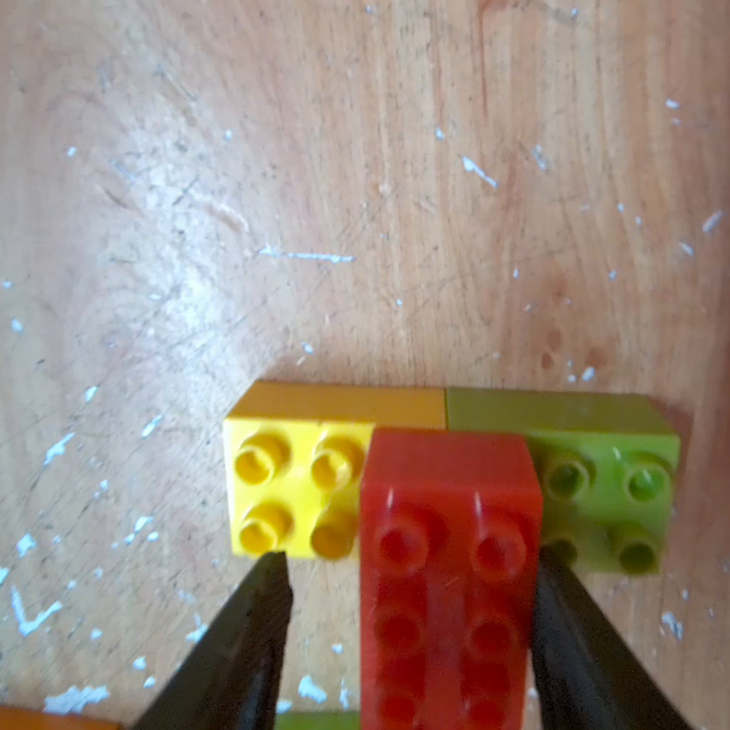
How far does the TCP still need to travel forward to reach the level of the yellow brick near (x=295, y=494) (mm)? Leave out the unit.
16
The gripper tips — how far from the red lego brick near (x=447, y=585) (mm)? Leave out the unit.
9
how much do we translate the arm in the plane normal to the approach direction to target the lime brick near (x=609, y=494)
(Unit: mm)
right: 42, then up: 6
After a 30 millimeters push forward along its pointing axis, is the end effector still shy of the lime brick near (x=609, y=494)? (yes/no)
no
